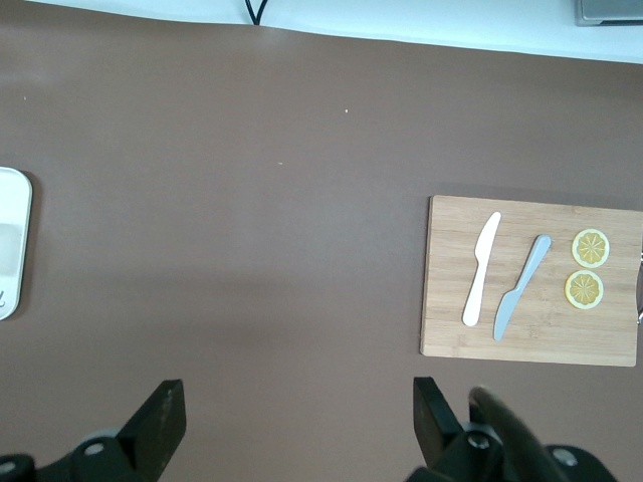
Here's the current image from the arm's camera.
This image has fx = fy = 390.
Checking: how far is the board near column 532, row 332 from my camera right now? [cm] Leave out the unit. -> 57.7
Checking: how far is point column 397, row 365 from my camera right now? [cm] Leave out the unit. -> 58.1
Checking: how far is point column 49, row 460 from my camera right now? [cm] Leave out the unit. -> 55.6
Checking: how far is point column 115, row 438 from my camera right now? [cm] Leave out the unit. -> 11.4
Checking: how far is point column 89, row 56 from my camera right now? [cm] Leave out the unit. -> 57.0
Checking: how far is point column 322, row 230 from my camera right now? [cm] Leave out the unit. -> 58.0
